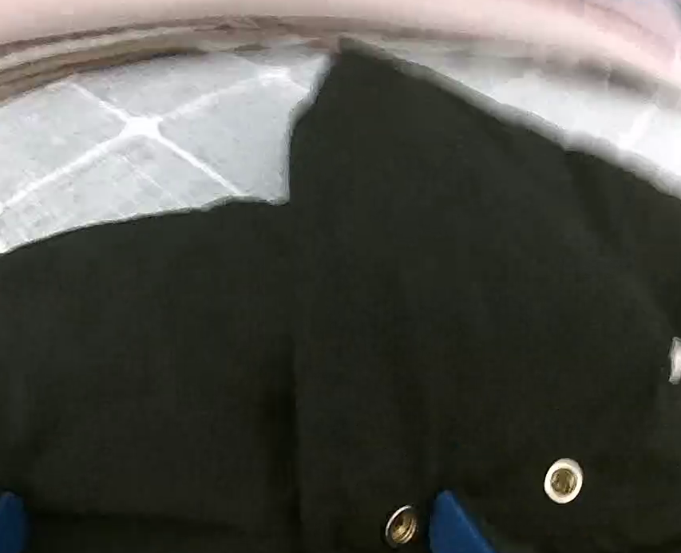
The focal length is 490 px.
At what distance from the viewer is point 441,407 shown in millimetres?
105

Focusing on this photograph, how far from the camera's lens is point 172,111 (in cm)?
18.3

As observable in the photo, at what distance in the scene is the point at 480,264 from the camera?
0.13 m

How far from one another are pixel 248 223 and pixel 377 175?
42 millimetres

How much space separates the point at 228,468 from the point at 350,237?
0.212ft

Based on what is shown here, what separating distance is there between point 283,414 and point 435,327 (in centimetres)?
4.1

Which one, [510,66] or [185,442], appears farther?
[510,66]

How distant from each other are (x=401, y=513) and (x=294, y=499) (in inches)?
0.89

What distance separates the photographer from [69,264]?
0.11 meters

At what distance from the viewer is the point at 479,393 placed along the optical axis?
0.11 m

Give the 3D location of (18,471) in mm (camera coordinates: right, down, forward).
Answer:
(-66, 40, 80)

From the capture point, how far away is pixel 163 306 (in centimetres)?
10.9

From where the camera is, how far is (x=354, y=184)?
5.59 inches

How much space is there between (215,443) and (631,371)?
111 millimetres

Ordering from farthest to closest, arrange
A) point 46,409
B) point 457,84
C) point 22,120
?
1. point 457,84
2. point 22,120
3. point 46,409

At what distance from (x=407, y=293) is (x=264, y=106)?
4.48 inches

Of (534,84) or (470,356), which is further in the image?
(534,84)

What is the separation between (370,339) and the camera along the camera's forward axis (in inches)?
4.35

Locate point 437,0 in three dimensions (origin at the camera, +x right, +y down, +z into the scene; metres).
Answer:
(0.066, -0.163, 0.256)

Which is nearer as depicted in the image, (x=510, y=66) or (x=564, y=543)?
(x=564, y=543)

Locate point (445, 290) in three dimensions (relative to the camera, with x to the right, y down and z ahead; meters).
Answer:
(0.026, 0.003, 0.120)

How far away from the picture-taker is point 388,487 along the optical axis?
95 mm

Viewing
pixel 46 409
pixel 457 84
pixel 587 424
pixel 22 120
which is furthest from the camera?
pixel 457 84
